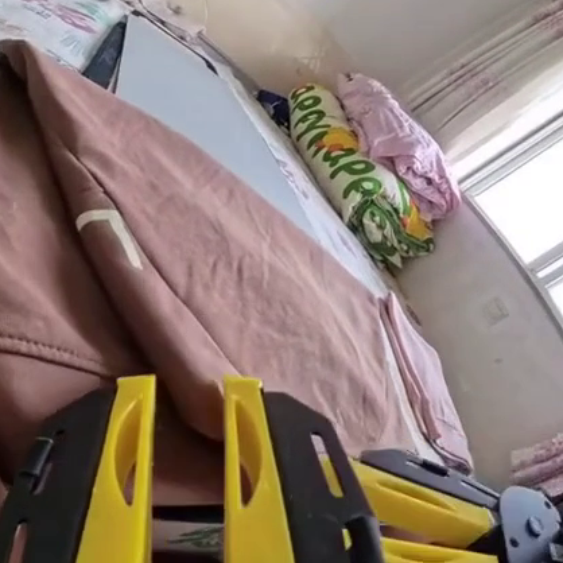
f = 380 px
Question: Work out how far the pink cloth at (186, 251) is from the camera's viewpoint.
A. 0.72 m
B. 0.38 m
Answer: B.

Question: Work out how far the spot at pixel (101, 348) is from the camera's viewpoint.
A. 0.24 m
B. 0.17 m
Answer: A.

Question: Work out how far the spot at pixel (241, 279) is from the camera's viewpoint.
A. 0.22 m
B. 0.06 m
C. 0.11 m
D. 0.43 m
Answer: D.

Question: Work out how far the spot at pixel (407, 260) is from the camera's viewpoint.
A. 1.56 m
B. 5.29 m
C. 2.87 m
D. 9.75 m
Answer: C.

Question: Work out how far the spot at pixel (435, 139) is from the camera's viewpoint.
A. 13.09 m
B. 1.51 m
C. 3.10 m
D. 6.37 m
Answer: C.

